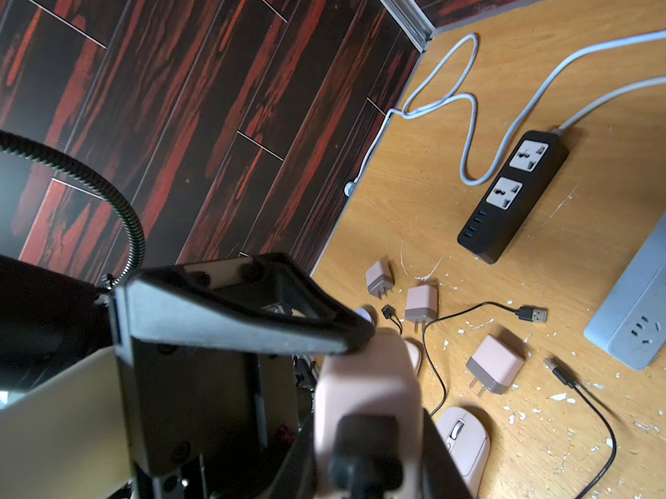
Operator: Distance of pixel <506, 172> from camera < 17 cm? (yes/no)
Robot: no
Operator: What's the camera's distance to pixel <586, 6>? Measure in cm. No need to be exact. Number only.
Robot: 39
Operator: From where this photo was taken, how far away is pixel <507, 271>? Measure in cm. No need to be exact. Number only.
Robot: 36
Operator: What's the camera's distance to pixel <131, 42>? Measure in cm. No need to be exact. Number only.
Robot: 55
